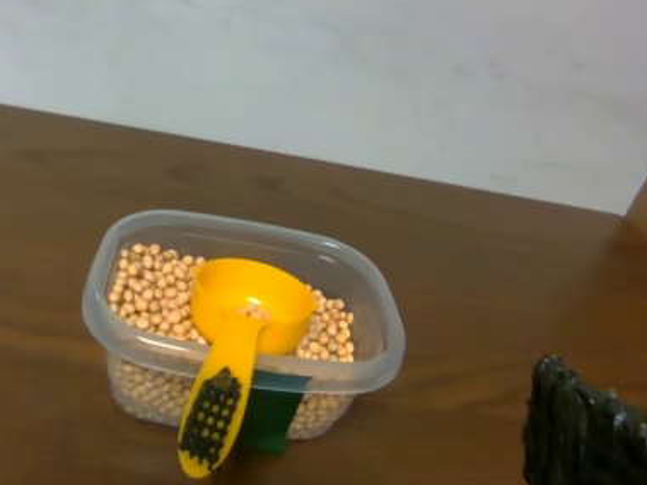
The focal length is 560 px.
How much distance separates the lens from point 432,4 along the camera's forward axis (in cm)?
58.0

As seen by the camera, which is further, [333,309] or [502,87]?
[502,87]

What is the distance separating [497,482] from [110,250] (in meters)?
0.247

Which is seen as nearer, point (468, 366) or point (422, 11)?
point (468, 366)

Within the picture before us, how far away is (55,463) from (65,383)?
0.161 feet

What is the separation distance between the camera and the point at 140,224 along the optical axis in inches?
11.90

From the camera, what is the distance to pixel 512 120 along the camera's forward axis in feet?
2.195

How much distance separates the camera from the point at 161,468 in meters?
0.262

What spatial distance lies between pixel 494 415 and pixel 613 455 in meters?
0.312

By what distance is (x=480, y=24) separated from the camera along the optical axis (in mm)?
603

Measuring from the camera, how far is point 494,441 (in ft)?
1.151

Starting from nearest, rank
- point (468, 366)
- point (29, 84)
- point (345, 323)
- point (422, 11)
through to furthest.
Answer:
point (345, 323), point (468, 366), point (29, 84), point (422, 11)

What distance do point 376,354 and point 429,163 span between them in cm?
42.7

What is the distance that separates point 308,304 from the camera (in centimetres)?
29.9

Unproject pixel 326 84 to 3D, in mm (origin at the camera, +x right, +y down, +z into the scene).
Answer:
(2, -170, 601)

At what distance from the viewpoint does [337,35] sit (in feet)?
1.888

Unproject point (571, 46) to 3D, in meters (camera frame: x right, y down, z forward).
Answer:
(0.263, -0.211, 0.636)

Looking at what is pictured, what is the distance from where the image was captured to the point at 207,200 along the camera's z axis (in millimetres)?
495

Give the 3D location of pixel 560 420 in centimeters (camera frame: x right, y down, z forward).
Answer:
(3.4, 2.6, 8.7)

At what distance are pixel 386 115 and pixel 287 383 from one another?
450 millimetres

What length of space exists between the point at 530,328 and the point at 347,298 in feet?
0.663

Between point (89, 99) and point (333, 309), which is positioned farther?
point (89, 99)

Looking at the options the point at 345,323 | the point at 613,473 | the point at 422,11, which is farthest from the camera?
the point at 422,11
